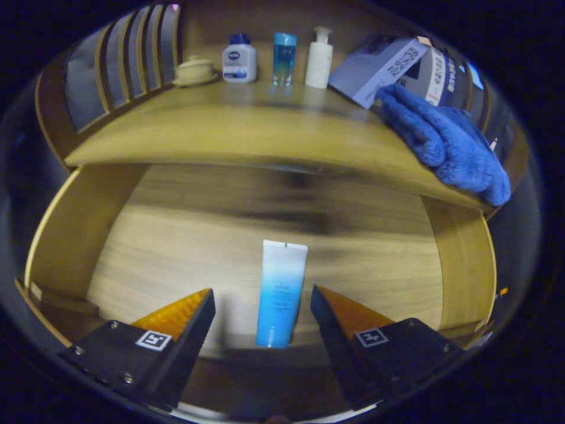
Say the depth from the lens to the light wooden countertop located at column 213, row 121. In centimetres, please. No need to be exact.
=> 15 centimetres
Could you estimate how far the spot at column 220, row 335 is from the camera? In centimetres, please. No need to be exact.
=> 14 centimetres
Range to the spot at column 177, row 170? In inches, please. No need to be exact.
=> 11 inches
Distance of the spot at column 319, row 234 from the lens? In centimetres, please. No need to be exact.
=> 22 centimetres
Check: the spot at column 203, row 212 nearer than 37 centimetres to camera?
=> yes
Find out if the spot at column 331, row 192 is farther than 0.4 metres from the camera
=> no
